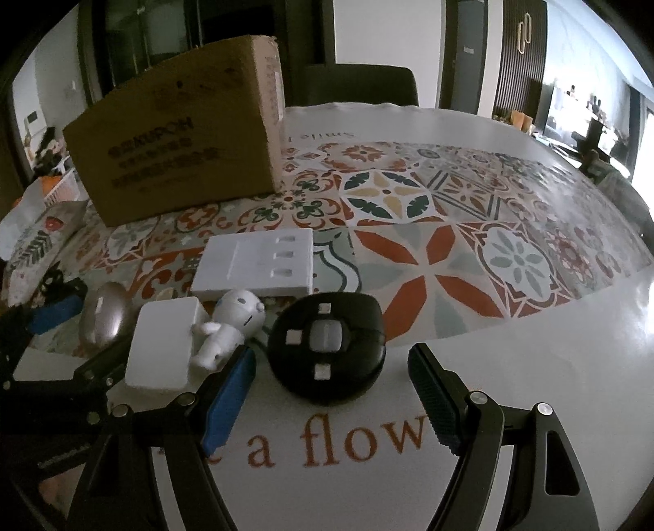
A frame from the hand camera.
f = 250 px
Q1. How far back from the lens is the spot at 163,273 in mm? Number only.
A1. 167

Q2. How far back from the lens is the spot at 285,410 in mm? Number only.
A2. 108

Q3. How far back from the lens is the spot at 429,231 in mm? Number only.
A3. 184

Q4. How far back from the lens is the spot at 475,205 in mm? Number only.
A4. 210

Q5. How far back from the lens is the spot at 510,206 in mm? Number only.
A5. 213

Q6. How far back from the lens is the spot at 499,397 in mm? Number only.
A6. 103

